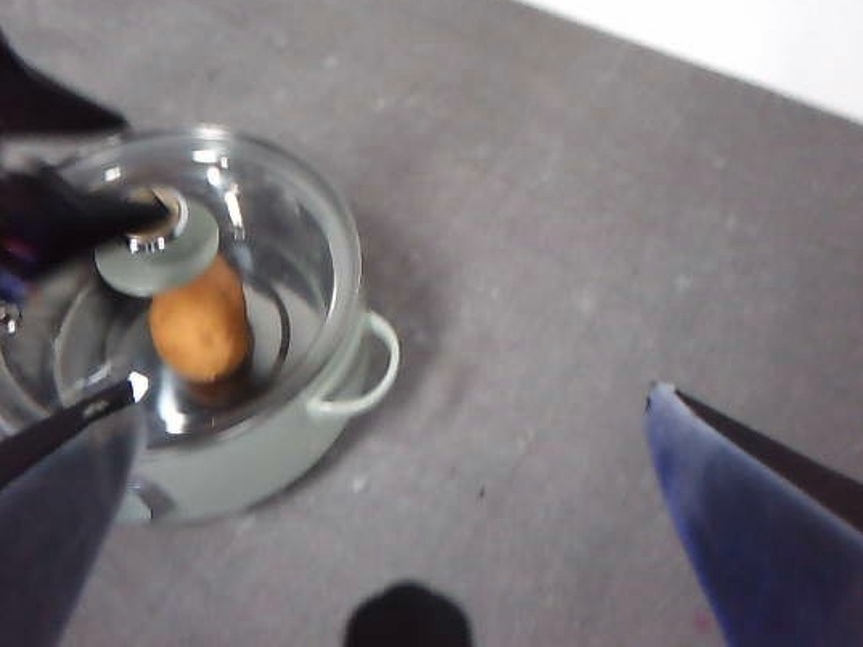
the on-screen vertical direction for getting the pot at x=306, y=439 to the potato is up
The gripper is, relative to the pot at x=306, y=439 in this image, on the right.
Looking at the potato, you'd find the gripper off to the right in this shot.
